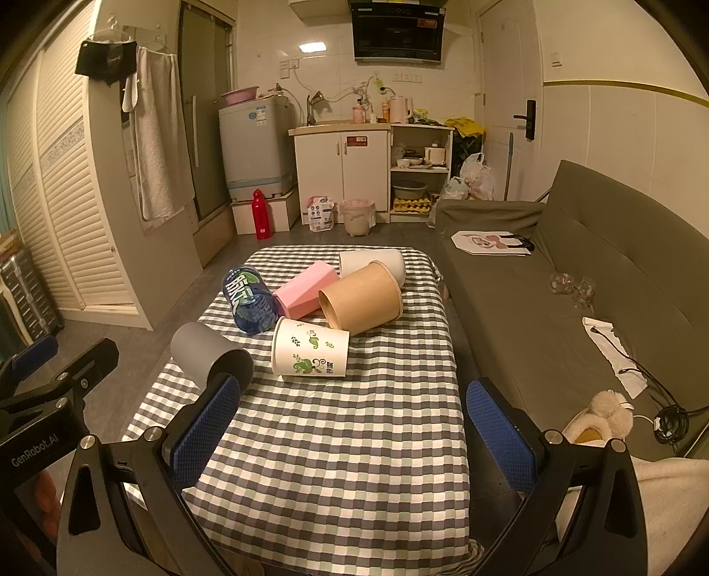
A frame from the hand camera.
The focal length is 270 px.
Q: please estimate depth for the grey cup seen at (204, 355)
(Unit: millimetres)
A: 257 millimetres
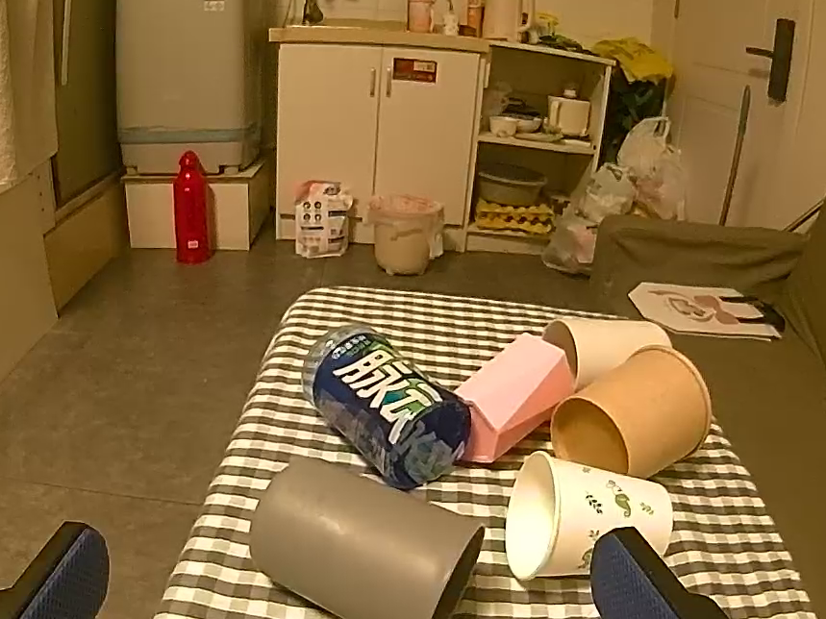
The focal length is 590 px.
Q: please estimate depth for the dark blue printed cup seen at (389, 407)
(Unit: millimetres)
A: 350 millimetres
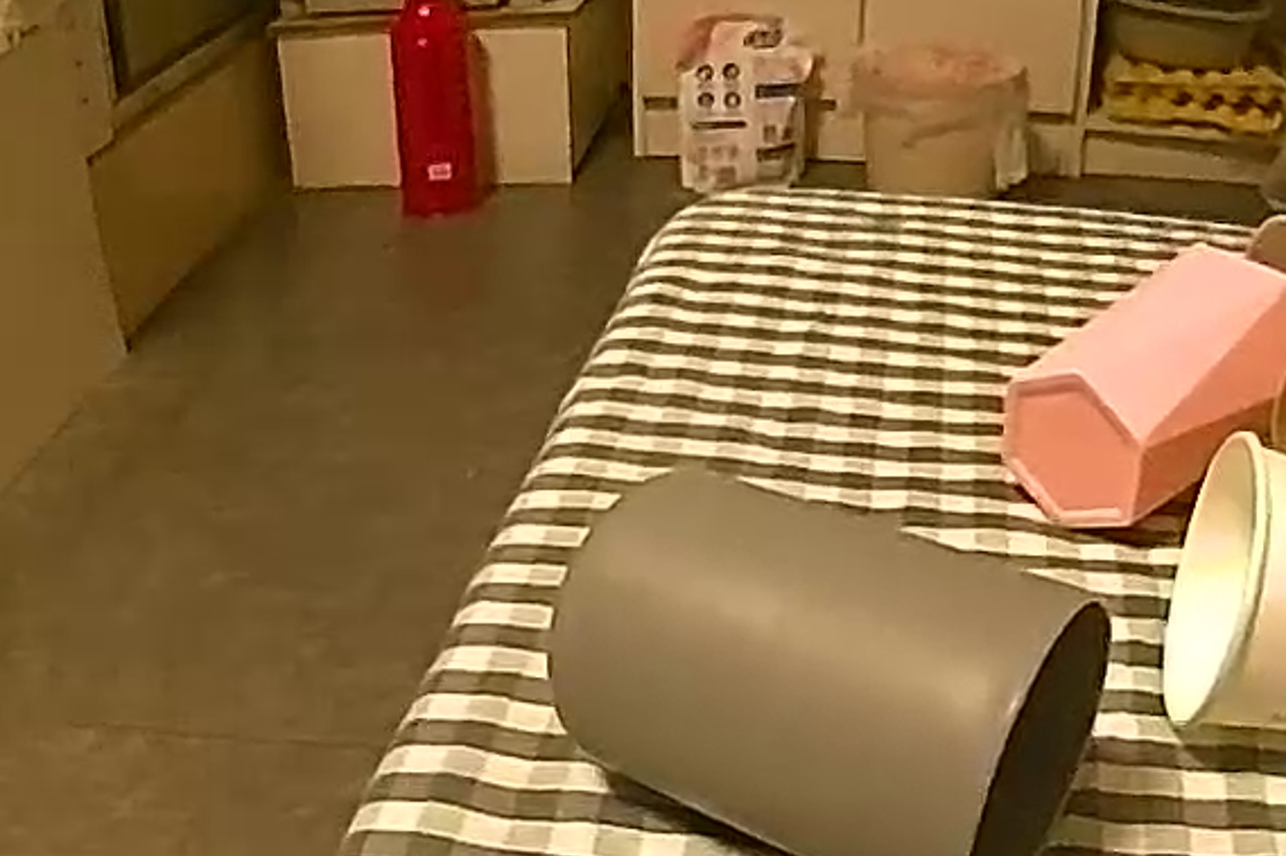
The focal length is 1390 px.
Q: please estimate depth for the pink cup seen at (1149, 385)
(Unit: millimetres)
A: 381 millimetres
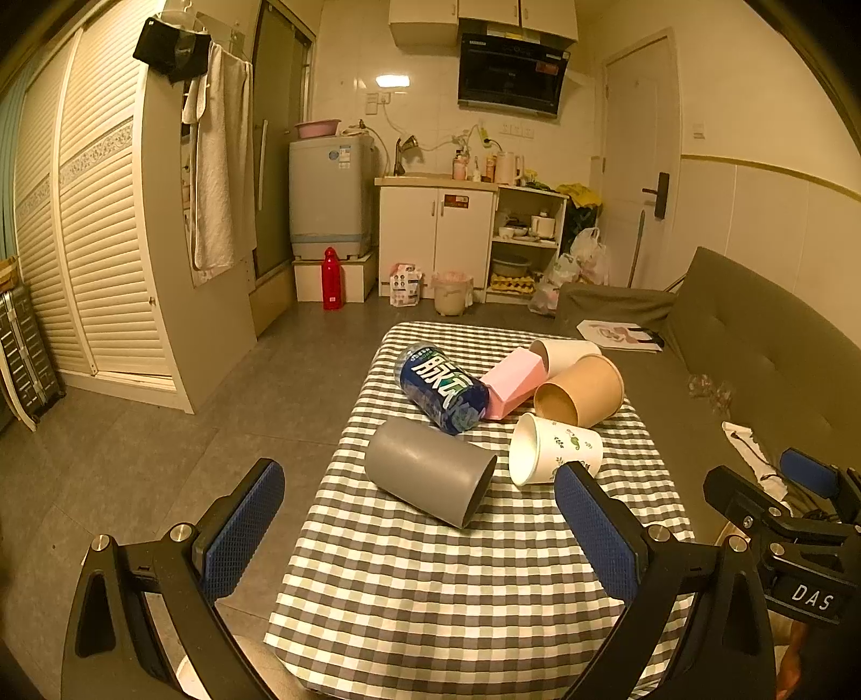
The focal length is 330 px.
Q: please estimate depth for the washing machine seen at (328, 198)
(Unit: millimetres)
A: 1751 millimetres
